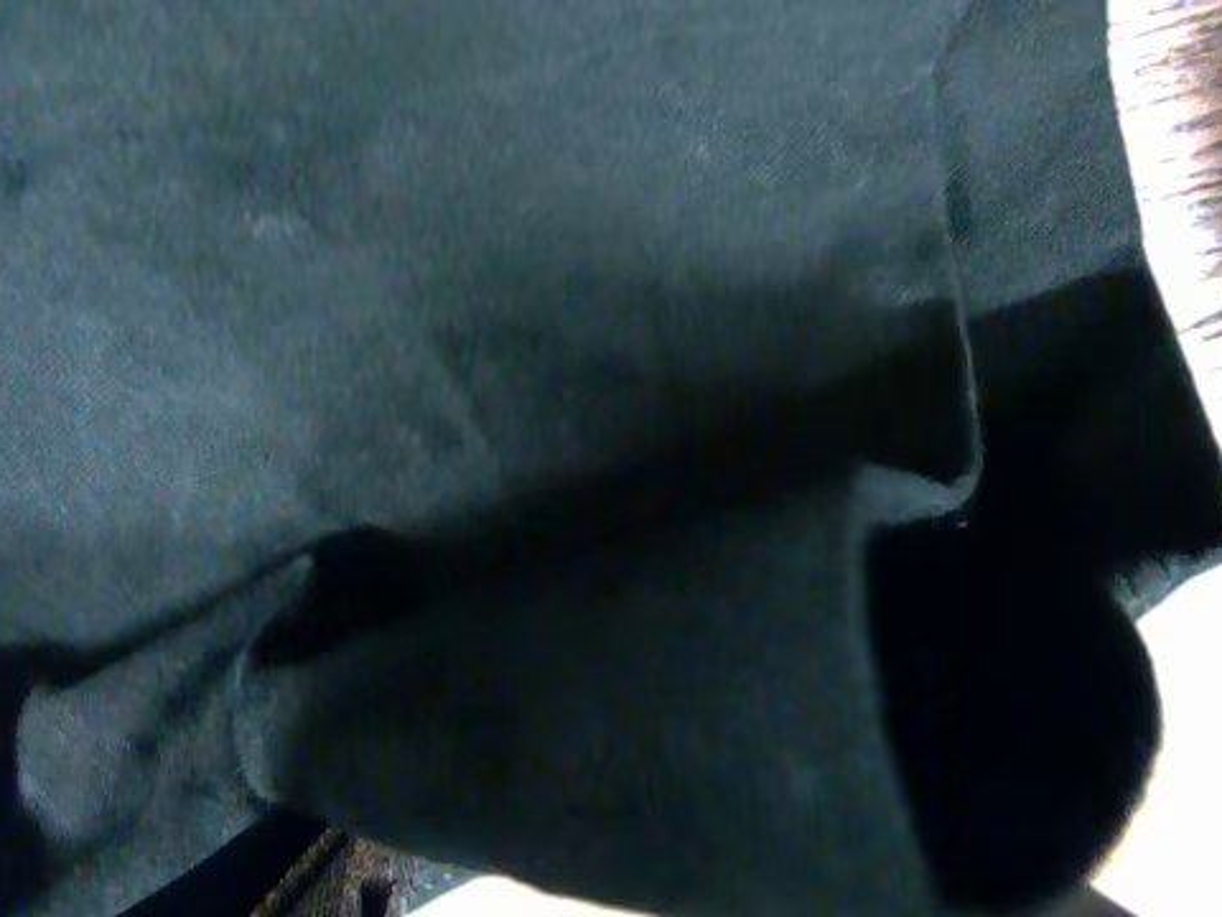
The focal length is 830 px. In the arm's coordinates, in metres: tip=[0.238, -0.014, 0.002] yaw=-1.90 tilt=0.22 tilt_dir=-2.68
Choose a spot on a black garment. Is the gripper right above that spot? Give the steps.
Black garment: pixel (426, 340)
Going straight down, the gripper lands at: (620, 674)
Gap right in the picture ≈ -0.018 m
Gap up in the picture ≈ 0.047 m
Picture right, in the arm's axes = (cos(yaw), sin(yaw)) = (cos(-1.90), sin(-1.90)) = (-0.323, -0.946)
Picture up, in the arm's axes = (-sin(yaw), cos(yaw)) = (0.946, -0.323)
Move = gap right · picture right + gap up · picture up = -0.018 · (-0.323, -0.946) + 0.047 · (0.946, -0.323) = (0.050, 0.002) m
Goal = tip + move = (0.238, -0.014) + (0.050, 0.002) = (0.288, -0.012) m
Distance to move = √(0.050² + 0.002²) = 0.050 m
Lined up (within 0.02 m)? 0.050 ≥ 0.02, so no
